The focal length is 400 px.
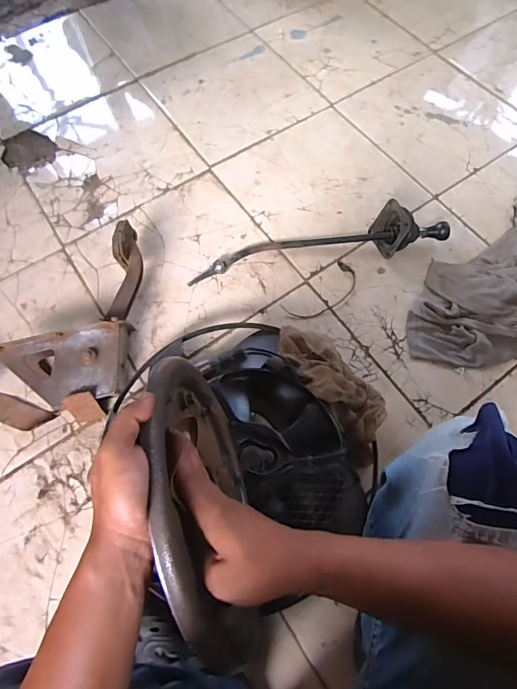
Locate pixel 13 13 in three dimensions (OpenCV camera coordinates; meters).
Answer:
(-0.727, -0.990, 1.138)

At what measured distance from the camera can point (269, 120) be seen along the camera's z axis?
40.00 inches

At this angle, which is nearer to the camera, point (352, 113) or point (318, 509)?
point (318, 509)

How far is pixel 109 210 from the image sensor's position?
95.1cm

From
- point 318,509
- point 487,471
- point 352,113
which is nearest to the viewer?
point 487,471

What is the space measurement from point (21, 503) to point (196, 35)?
127.5 centimetres

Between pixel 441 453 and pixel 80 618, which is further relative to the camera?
pixel 441 453

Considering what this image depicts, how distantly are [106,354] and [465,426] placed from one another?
1.982 ft

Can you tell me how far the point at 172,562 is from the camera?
0.310 metres

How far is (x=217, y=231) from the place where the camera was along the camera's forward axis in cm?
92.0

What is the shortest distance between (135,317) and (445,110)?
96.6 cm

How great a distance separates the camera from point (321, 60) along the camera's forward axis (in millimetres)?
1085

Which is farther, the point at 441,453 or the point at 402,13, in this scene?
the point at 402,13

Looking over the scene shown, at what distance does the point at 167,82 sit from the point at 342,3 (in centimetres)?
62.2

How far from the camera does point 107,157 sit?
98.6cm

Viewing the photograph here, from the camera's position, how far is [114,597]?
0.964ft

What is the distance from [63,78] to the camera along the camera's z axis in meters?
1.060

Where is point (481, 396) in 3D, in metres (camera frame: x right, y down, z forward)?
(0.434, 0.098, 0.775)

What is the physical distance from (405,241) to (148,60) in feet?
2.933

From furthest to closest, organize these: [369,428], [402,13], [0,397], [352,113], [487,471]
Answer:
1. [402,13]
2. [352,113]
3. [0,397]
4. [369,428]
5. [487,471]

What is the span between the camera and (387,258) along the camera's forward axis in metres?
0.872

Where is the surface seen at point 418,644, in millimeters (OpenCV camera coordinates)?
(141, 261, 370)

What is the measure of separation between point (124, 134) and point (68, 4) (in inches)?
21.88
